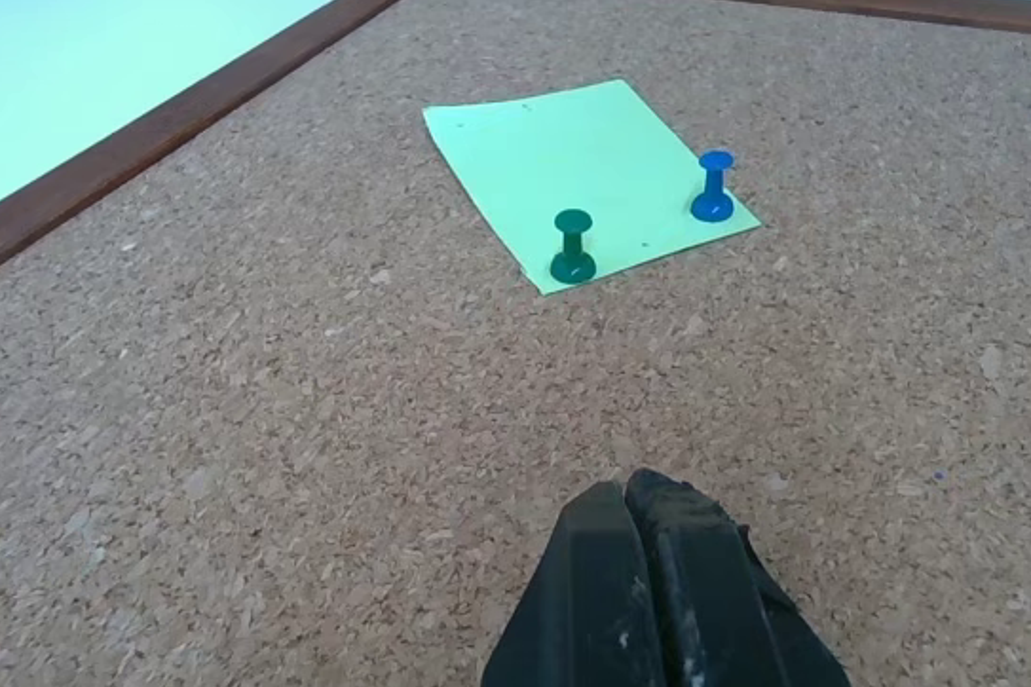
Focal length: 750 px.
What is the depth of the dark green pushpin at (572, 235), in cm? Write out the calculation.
Physical size ≈ 1.4 cm
Edges: (572, 209), (572, 283)
Apparent size = 283 - 209 = 74 px
Depth = focal length * physical size / apparent size = 750 * 1.4 / 74 = 14.2 cm
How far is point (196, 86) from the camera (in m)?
0.21
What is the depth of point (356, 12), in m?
0.24
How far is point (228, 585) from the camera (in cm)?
10.4
